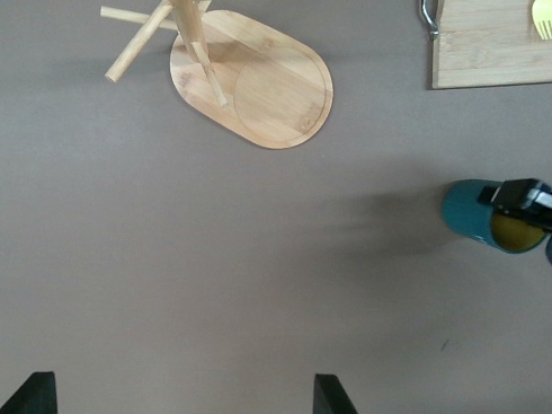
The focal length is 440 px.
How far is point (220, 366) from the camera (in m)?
0.65
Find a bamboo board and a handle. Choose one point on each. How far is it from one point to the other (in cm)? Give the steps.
Bamboo board: at (274, 81), depth ≈ 56.3 cm
Handle: at (432, 25), depth ≈ 54.8 cm
Offset in the image plane ≈ 20.9 cm
Depth offset = 56.3 - 54.8 = 1.5 cm
Straight-line distance = sqrt(offset in the image plane^2 + depth offset^2) = sqrt(20.9^2 + 1.5^2) = 21.0 cm
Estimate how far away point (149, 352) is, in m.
0.65
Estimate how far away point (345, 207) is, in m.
0.60
